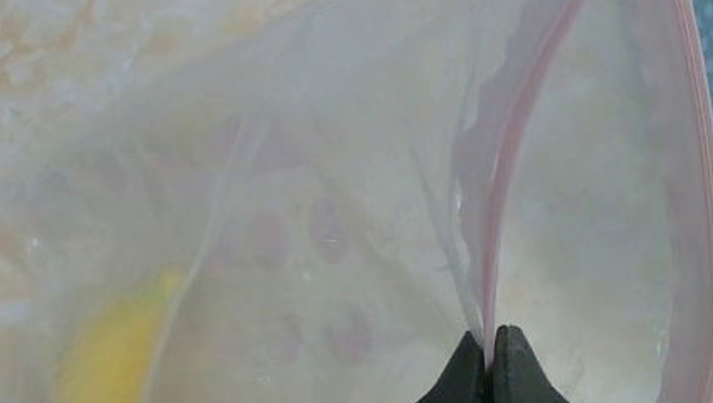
Could you check if the spot at <432, 89> is closer to the camera than 23 centimetres? True or false?
Answer:
false
What is the depth value of the spot at <109, 378>?
Answer:
It's roughly 39.1 centimetres from the lens.
How much distance separates the camera from the spot at <182, 320>?
Answer:
40.0 centimetres.
The spot at <182, 320> to the spot at <50, 69>, how far?
Answer:
Roughly 15.2 centimetres in a straight line.
What's the as-the-crow-flies distance from the spot at <427, 312> to the spot at <109, 378>?
Answer:
Close to 16.7 centimetres.
Guess how far the spot at <122, 2> is from the lens.
Answer:
Around 43.8 centimetres.
